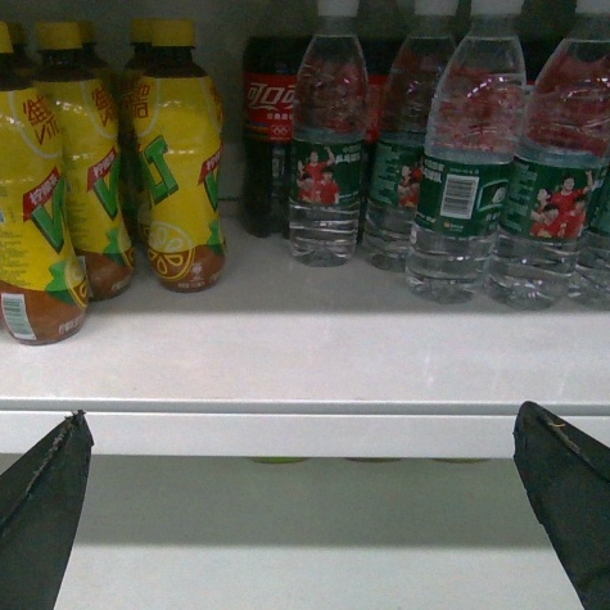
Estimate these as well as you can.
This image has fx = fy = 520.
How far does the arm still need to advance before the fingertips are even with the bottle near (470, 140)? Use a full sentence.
The fingertips would draw level with the bottle near (470, 140) after a forward move of 12 in.

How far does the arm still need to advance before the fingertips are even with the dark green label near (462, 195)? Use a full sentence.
The fingertips would draw level with the dark green label near (462, 195) after a forward move of 12 in.

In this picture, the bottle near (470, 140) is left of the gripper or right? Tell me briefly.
The bottle near (470, 140) is positioned to the gripper's right.

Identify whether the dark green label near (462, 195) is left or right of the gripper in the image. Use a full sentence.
To reach the dark green label near (462, 195), the hand has to go right.

